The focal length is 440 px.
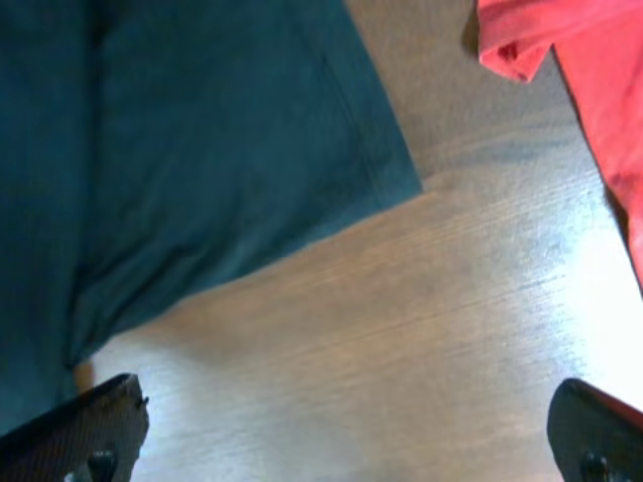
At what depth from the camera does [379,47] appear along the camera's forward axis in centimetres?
21.5

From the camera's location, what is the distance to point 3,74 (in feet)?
0.836

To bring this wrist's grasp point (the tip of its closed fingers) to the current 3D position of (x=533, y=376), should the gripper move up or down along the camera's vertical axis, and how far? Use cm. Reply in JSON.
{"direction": "down", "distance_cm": 5.2}

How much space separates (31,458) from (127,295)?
0.809ft

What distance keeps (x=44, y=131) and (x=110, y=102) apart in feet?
0.159

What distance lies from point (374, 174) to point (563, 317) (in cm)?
14.2

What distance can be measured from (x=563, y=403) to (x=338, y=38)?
19.1 cm

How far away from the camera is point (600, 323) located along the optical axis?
247 mm

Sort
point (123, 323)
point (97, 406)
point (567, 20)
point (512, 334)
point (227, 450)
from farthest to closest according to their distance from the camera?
point (227, 450) > point (123, 323) > point (512, 334) > point (567, 20) > point (97, 406)

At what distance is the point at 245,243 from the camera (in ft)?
0.879

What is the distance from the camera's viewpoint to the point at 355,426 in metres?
0.307

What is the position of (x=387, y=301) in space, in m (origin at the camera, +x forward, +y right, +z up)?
(0.266, 0.041, -0.037)

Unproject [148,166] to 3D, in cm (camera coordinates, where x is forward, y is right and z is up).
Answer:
(26.0, -10.1, 4.4)

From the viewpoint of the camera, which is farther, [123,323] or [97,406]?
[123,323]

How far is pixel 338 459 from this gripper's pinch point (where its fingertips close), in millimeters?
261

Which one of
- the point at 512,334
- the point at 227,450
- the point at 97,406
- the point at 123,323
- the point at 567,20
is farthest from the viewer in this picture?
the point at 227,450

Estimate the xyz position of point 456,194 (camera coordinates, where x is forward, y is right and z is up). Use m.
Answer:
(0.235, 0.074, 0.025)

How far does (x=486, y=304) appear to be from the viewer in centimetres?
25.5

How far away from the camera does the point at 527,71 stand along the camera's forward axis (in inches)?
7.90

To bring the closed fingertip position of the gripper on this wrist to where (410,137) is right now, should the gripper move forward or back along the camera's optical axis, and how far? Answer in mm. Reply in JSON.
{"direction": "forward", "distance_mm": 133}

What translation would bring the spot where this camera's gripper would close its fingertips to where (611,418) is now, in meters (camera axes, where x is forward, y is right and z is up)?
(-0.023, 0.045, 0.004)

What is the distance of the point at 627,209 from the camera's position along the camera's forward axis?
21.6 centimetres

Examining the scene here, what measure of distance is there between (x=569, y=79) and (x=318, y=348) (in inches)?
8.33

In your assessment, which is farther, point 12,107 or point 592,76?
point 12,107

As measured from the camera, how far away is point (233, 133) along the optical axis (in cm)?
24.4

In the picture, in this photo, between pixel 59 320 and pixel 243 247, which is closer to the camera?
pixel 243 247

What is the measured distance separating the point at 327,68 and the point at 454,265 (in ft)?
0.426
